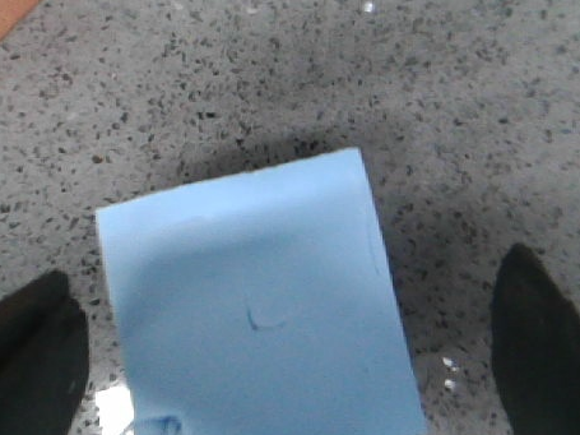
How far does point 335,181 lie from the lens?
132mm

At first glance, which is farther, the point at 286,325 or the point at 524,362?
the point at 286,325

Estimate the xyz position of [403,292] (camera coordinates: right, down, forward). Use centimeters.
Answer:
(3.4, 2.3, 18.9)

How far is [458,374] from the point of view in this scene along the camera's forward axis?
7.40 inches

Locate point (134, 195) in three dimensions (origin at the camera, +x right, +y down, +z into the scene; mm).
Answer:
(-48, -7, 194)

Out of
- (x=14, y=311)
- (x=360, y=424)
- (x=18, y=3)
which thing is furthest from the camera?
(x=18, y=3)

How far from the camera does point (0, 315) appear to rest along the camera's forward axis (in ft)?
0.285

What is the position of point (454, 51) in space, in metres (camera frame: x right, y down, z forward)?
(0.051, -0.052, 0.191)

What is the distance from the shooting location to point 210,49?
0.195m

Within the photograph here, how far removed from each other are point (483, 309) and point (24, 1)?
168mm

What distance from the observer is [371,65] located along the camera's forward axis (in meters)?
0.192

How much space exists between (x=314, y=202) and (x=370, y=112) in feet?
0.226

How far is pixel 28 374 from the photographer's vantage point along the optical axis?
0.084 m

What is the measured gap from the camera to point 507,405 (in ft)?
0.330

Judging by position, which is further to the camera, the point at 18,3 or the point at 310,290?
the point at 18,3

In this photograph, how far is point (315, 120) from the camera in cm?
19.2

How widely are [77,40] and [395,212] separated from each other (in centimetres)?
11.3

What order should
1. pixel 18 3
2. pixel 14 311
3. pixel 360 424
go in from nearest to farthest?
pixel 14 311 → pixel 360 424 → pixel 18 3

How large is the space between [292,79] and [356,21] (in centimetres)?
2.7

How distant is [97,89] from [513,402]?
0.500 ft

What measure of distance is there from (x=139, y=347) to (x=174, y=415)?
16 mm

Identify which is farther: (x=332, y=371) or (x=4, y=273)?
(x=4, y=273)

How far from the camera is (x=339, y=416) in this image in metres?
0.130
